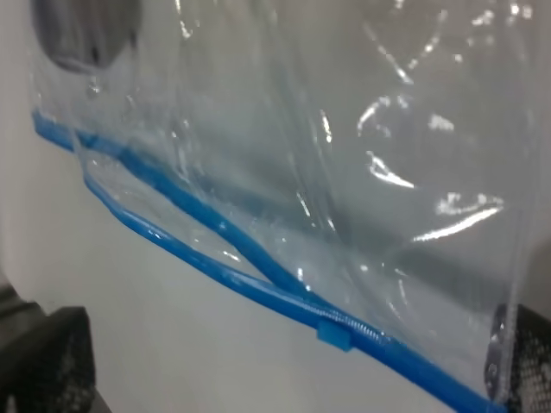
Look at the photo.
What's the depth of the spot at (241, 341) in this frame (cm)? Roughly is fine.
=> Approximately 21cm.
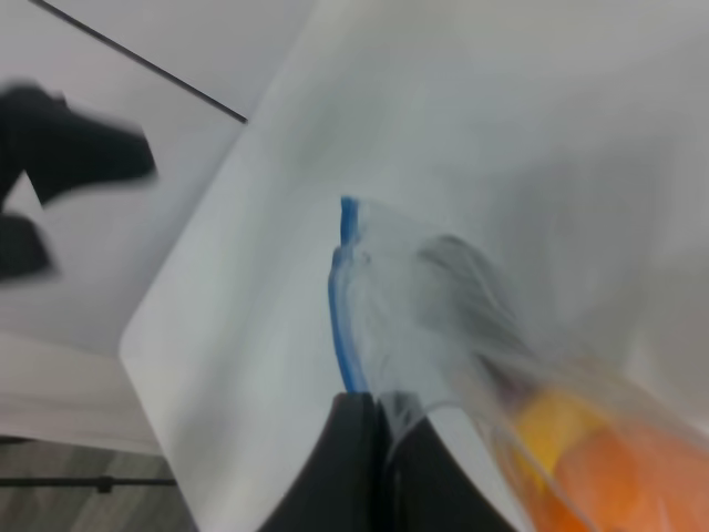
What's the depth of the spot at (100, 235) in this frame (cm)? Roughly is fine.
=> Approximately 84cm.
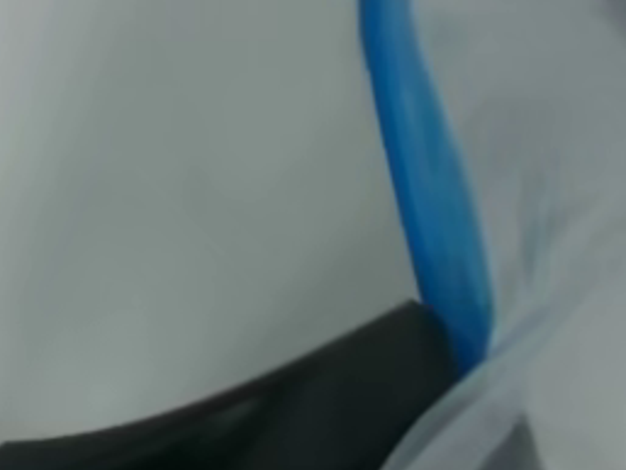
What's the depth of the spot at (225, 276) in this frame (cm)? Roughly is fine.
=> Approximately 58cm.
